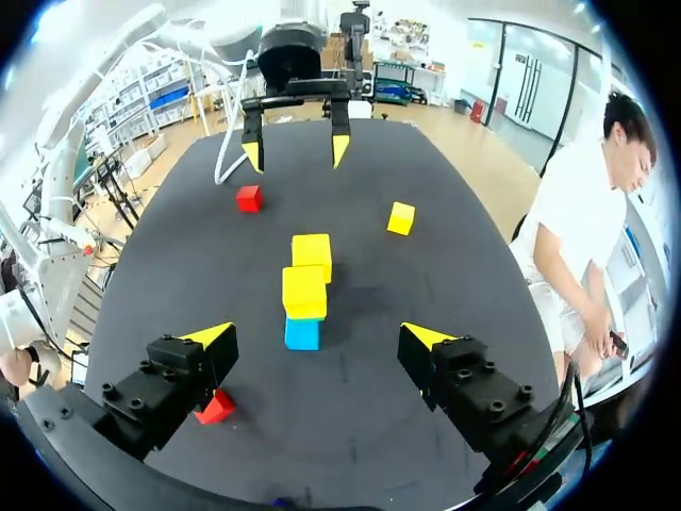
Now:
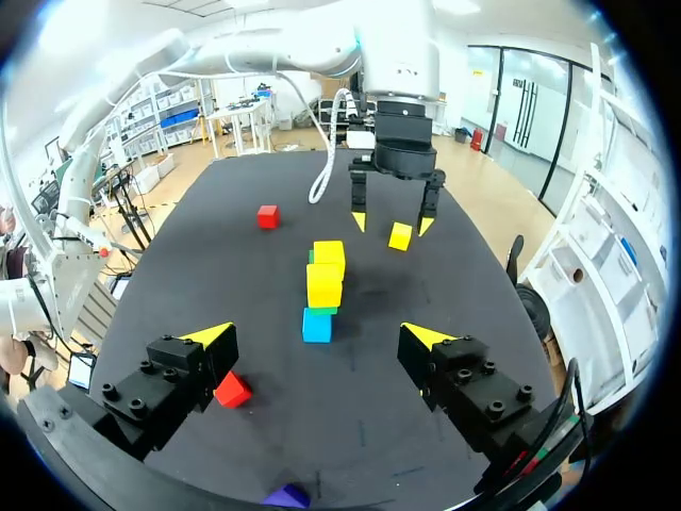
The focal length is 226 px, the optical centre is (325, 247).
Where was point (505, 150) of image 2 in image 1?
[506, 124]
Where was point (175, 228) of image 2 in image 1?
[153, 217]
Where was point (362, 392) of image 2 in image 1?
[355, 404]
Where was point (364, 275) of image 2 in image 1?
[359, 265]
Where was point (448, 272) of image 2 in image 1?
[454, 260]
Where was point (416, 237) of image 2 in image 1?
[419, 219]
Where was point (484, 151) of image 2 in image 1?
[485, 124]
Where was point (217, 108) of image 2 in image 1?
[207, 84]
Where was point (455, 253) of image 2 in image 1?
[462, 238]
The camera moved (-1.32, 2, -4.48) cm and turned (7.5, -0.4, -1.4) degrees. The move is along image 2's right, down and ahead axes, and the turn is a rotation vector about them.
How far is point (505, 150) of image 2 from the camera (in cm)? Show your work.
Match in image 1: (506, 124)
Lens distortion: too large to triangulate
Depth ≈ 294.1 cm
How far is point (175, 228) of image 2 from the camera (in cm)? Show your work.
Match in image 1: (153, 217)
Lens distortion: too large to triangulate
Depth ≈ 39.6 cm
